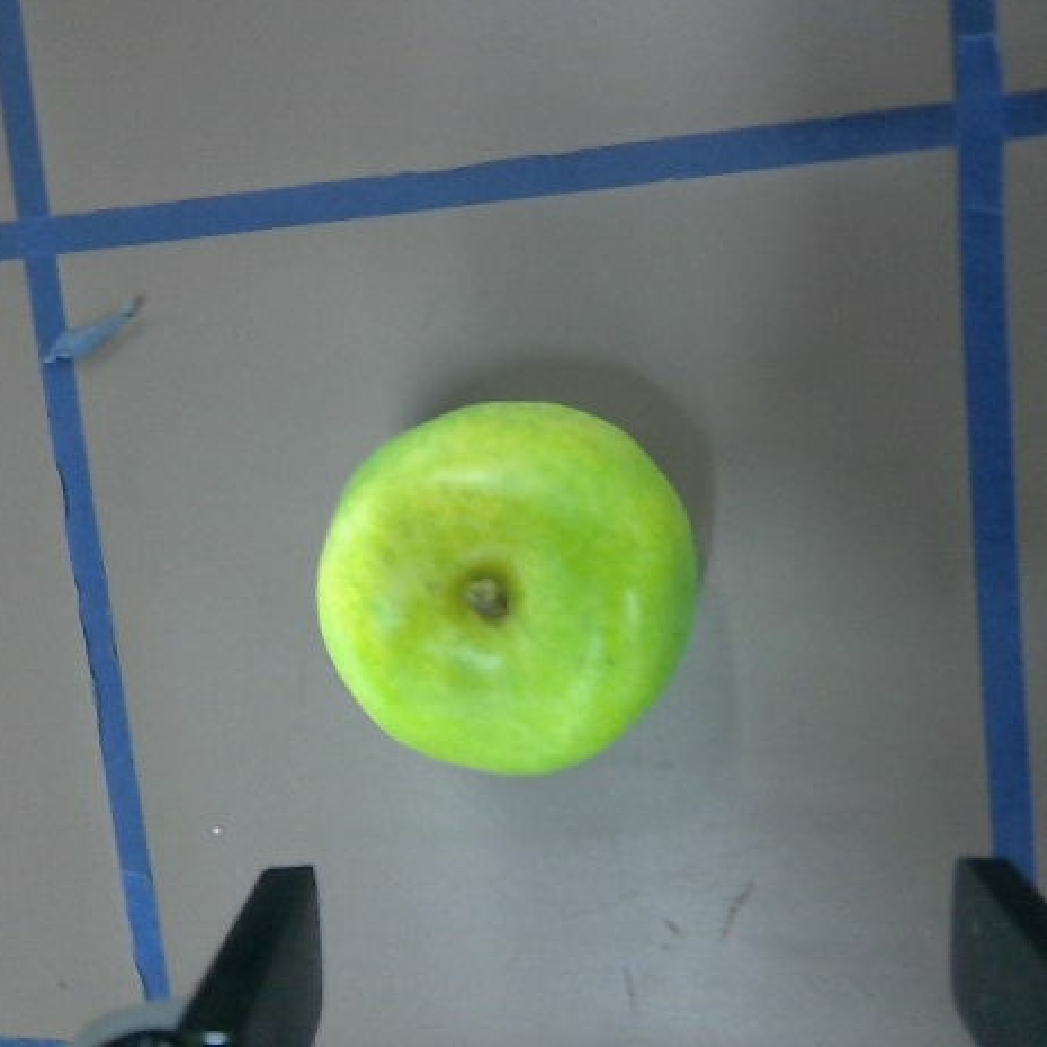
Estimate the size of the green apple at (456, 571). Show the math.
Real span ≈ 7.6 cm
Endpoints: (327, 539), (688, 629)
Apparent span = √((688 - 327)² + (629 - 539)²) = 372 px
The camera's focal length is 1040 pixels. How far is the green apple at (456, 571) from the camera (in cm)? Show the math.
Distance from the camera = focal length × real span / apparent span = 1040 × 7.6 / 372 = 21.2 cm
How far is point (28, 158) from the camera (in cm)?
27.6
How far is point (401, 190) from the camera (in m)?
0.261
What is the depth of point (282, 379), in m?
0.273
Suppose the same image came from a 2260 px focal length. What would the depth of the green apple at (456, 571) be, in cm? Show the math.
Distance from the camera = focal length × real span / apparent span = 2260 × 7.6 / 372 = 46.2 cm
